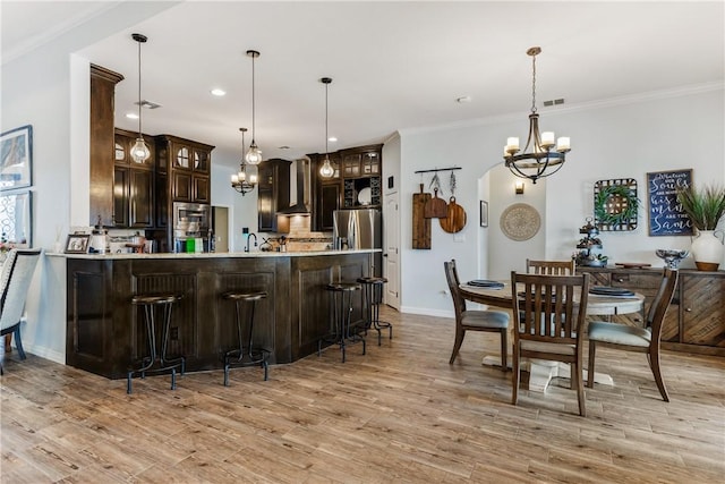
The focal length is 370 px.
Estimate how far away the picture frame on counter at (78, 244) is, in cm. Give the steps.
Edge pixels: (65, 243), (89, 243)
Actual size ≈ 21.3 cm
Size in pixels = 89 - 65 = 24 px
Distance from the camera = focal length · actual size / size in pixels = 370 · 21.3 / 24 = 328.4 cm
